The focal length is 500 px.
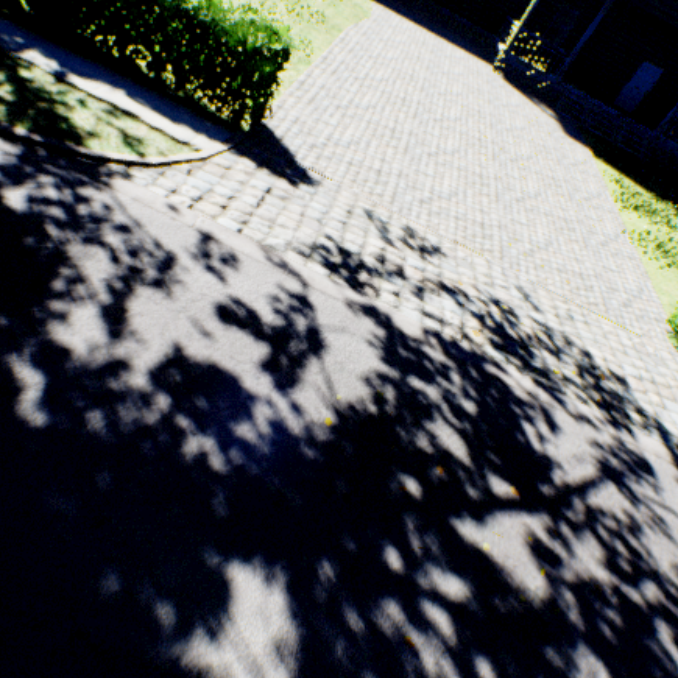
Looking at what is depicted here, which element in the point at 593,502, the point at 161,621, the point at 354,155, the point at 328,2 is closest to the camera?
the point at 161,621

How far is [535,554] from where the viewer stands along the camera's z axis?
5.15 m

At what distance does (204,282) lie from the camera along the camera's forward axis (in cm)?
578

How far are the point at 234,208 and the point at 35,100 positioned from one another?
316 cm

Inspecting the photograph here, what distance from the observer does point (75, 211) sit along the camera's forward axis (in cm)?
568

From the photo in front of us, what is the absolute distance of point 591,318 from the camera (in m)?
9.84

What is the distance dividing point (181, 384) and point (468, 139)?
12187mm

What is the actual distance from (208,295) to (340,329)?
1.67 metres

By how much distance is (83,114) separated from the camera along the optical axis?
23.1 ft

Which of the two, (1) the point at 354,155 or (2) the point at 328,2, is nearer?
(1) the point at 354,155

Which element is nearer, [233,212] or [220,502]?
[220,502]

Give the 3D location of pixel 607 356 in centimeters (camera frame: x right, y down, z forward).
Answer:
(467, 26, 884)

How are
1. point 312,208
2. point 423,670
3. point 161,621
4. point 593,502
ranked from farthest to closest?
point 312,208
point 593,502
point 423,670
point 161,621

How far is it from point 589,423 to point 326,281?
13.8 feet

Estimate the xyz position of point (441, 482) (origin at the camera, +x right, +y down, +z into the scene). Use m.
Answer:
(1.05, 1.45, 5.26)

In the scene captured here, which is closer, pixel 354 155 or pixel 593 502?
pixel 593 502

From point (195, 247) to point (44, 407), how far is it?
2819 mm

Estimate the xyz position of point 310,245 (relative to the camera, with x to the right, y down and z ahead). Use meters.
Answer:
(-0.42, -1.41, 7.30)

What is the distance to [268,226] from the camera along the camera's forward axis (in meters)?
7.17

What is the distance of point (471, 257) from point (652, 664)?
647cm

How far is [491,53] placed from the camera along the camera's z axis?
23019mm

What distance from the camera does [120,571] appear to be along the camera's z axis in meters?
3.48

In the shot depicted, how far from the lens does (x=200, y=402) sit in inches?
183
